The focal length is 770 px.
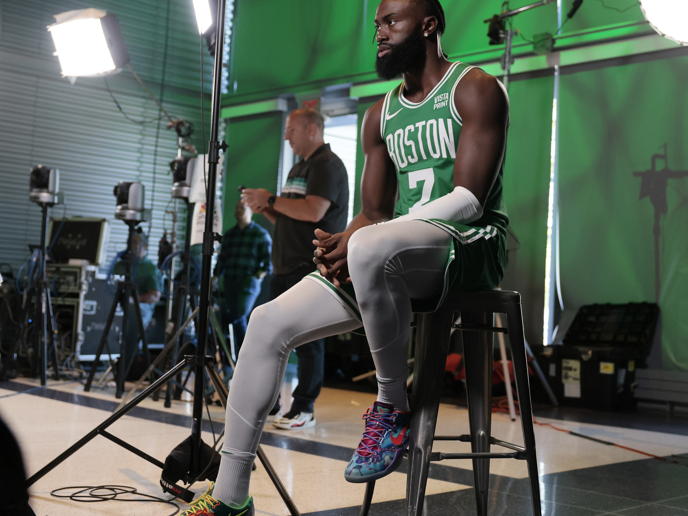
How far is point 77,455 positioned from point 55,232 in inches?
190

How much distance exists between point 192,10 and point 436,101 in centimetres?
847

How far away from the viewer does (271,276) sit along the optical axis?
4.43 metres

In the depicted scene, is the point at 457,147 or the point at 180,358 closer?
the point at 457,147

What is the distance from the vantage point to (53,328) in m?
6.11

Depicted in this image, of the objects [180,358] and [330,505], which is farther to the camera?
[180,358]

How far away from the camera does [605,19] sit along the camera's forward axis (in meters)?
6.30

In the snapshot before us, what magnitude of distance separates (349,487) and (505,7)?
211 inches

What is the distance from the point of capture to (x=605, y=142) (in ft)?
20.7

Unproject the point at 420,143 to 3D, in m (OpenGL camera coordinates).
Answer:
(0.20, 0.30, -2.02)

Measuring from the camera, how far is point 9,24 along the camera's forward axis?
812 cm

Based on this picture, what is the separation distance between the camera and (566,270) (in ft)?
21.4

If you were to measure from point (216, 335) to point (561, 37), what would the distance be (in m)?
3.90

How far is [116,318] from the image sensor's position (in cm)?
729

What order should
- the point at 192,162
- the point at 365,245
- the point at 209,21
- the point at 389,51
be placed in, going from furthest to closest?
1. the point at 192,162
2. the point at 209,21
3. the point at 389,51
4. the point at 365,245

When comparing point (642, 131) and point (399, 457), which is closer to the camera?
point (399, 457)

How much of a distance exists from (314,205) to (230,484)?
7.14ft

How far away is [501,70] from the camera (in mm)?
7040

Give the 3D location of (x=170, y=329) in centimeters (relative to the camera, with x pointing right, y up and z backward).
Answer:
(-117, -48, -536)

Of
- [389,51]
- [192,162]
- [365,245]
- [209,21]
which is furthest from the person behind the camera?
[192,162]

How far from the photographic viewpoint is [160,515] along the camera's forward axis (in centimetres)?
227

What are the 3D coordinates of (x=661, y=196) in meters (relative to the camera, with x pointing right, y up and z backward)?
(2.53, 0.49, -5.99)

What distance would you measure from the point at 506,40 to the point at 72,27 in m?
3.33
